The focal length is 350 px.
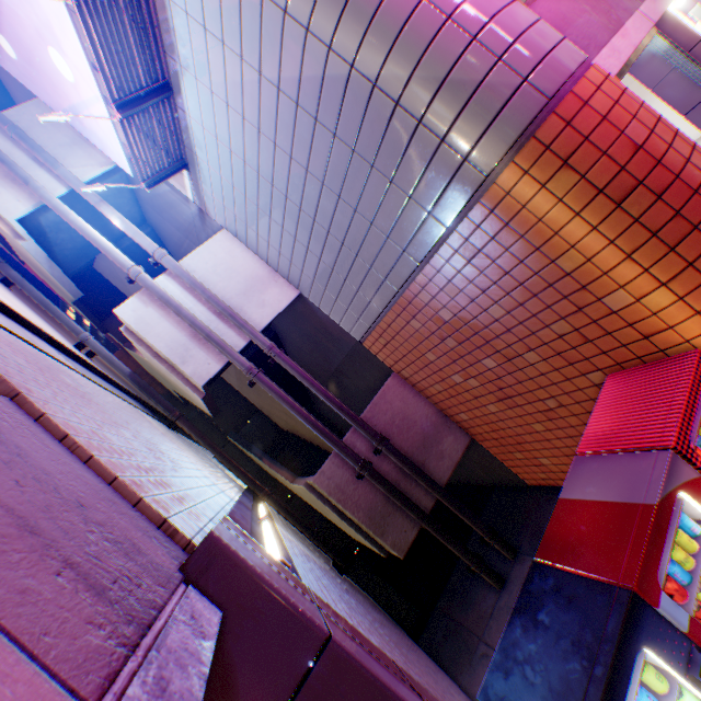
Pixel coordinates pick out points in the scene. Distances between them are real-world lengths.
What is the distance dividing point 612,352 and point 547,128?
2.36m

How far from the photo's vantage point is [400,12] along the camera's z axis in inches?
119

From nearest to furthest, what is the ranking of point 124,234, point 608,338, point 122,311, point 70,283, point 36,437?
point 36,437 < point 608,338 < point 122,311 < point 70,283 < point 124,234

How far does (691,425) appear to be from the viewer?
2.86m

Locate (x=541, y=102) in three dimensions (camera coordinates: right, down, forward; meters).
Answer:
(1.61, -2.09, 2.95)

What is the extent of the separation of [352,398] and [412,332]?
4.58m

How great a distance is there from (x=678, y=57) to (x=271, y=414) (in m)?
11.7

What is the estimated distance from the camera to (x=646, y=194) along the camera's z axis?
2934 mm

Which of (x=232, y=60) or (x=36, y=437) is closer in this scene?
(x=36, y=437)

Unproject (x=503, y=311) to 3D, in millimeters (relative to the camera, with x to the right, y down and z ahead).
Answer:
(1871, -476, 4293)

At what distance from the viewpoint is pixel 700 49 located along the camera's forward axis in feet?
14.1

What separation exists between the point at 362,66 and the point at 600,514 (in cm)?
443

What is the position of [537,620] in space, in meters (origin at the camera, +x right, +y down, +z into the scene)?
(1.40, 2.03, 2.64)

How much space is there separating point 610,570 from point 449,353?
3.48m

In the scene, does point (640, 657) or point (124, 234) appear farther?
point (124, 234)

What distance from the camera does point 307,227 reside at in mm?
5523

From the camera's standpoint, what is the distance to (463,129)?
3170 mm

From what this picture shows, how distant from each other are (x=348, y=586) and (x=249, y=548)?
19.3 ft

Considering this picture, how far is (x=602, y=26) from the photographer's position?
3.56 meters

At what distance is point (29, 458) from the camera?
112 cm

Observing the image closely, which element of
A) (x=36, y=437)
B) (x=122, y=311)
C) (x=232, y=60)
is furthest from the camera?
(x=122, y=311)

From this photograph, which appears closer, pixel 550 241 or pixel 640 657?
pixel 640 657

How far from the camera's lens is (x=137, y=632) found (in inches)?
30.0
